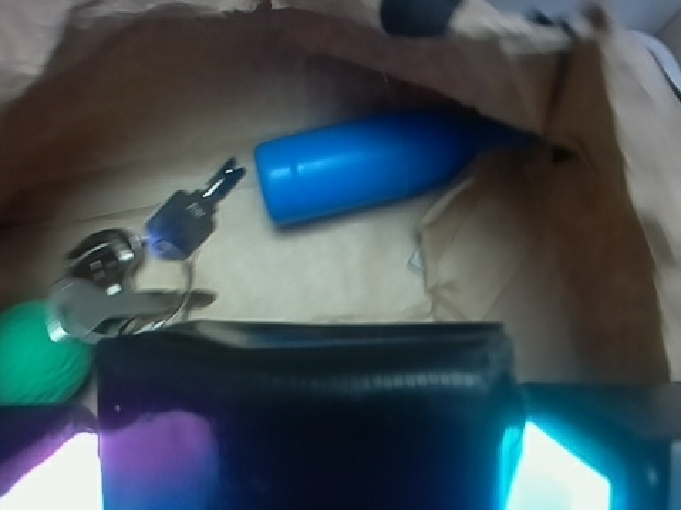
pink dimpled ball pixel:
can't see any pink dimpled ball
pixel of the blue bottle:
(374,166)
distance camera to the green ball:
15 centimetres
